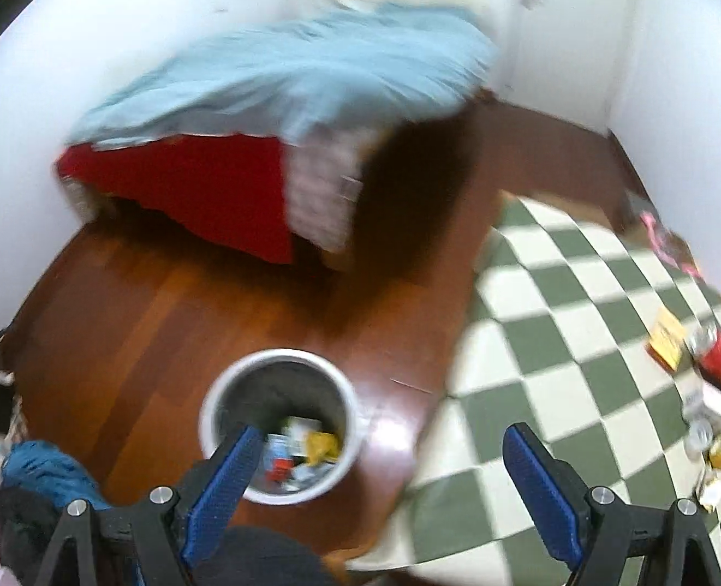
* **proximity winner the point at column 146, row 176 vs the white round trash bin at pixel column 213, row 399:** the white round trash bin at pixel column 213, row 399
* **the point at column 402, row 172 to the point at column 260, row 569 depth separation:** 115.2 centimetres
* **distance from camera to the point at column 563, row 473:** 7.1 centimetres
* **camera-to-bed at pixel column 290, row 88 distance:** 52.7 centimetres
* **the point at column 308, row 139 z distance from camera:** 56.0 centimetres
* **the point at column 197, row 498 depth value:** 6.7 centimetres
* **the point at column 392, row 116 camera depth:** 65.8 centimetres
